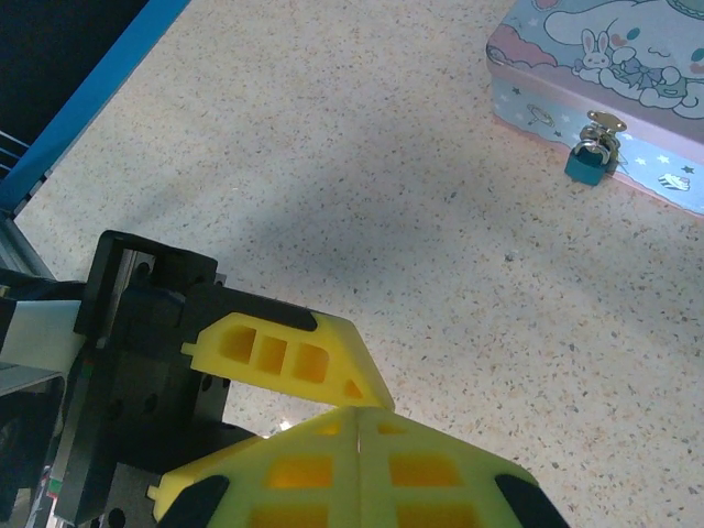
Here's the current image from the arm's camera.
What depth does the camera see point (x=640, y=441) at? roughly 255 mm
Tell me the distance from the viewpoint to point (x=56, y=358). roughly 141 mm
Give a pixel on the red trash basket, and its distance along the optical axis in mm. I can't spot any red trash basket.
